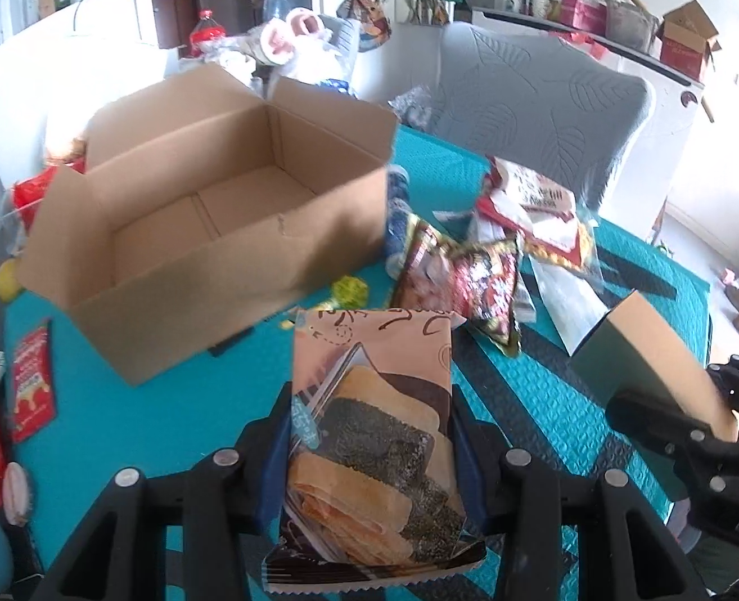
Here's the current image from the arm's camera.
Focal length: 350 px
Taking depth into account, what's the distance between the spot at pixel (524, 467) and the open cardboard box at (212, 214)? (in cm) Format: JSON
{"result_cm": 36.1}
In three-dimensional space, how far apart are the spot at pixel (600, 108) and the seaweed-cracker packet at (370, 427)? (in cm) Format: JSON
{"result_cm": 60.5}
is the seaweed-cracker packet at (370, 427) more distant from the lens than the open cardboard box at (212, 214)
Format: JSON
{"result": false}
